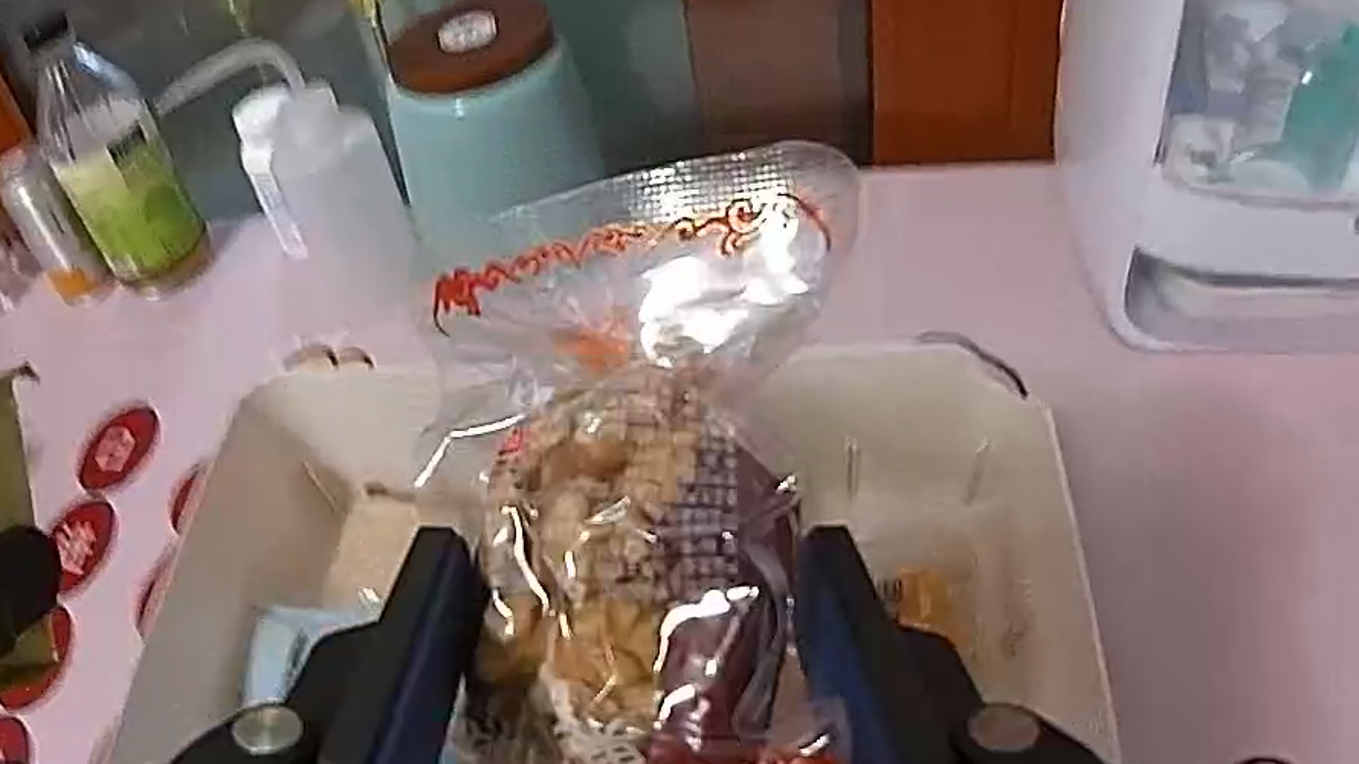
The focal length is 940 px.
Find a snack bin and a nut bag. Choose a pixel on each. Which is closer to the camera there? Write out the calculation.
Snack bin: pixel (912, 443), depth: about 35.7 cm
Nut bag: pixel (640, 712), depth: about 10.1 cm
Depths: 10.1 < 35.7
Closer to the camera: nut bag
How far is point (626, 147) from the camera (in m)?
0.611
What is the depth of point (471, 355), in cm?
13.2
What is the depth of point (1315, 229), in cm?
31.6
